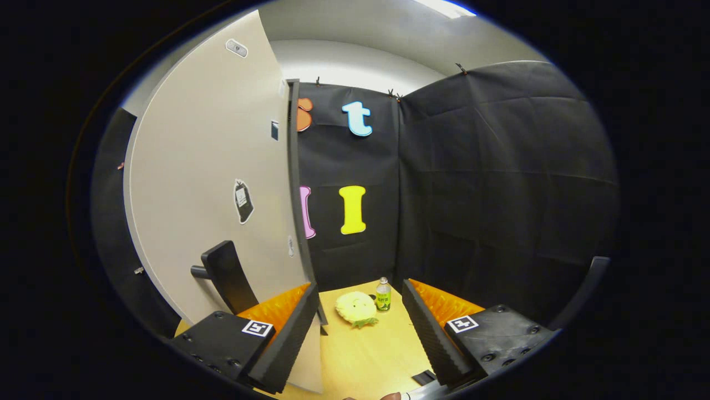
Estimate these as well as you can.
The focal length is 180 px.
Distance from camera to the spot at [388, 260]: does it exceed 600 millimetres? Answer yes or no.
Yes
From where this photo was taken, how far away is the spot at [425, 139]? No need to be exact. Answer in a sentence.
The camera's distance to the spot at [425, 139] comes out to 892 millimetres.
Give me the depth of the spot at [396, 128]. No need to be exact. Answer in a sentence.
The range from the camera to the spot at [396, 128] is 1080 millimetres.
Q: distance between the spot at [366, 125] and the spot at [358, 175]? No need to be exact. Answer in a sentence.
The distance of the spot at [366, 125] from the spot at [358, 175] is about 358 millimetres.
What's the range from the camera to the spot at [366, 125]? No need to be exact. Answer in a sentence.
The estimated depth of the spot at [366, 125] from the camera is 997 millimetres.
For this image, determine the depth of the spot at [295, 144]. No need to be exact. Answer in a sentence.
The estimated depth of the spot at [295, 144] from the camera is 355 millimetres.
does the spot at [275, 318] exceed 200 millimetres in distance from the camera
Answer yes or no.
No
